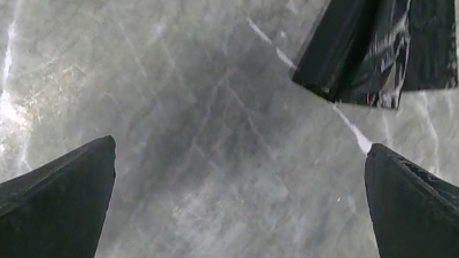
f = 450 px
how much further forward from fingertips to the black plastic trash bag at (381, 43) 8.5 cm.
left or right for the black plastic trash bag at (381, 43) Right.
